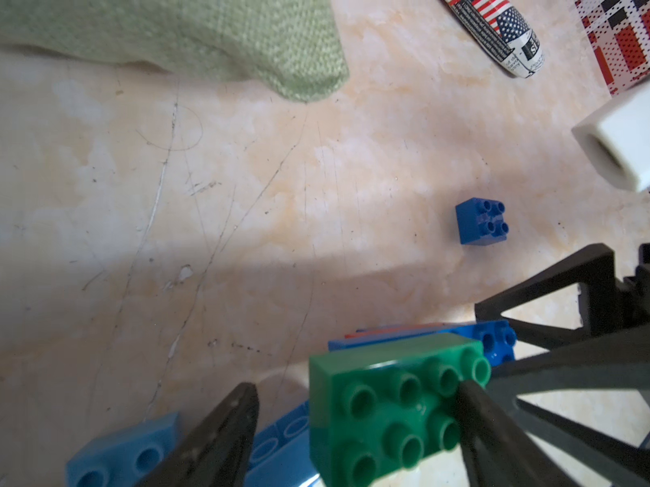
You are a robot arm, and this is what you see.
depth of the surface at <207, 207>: 15 centimeters
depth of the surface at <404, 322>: 18 centimeters
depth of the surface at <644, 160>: 8 centimeters
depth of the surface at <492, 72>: 28 centimeters
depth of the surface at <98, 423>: 12 centimeters
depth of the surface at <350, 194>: 19 centimeters
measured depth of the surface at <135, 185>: 15 centimeters
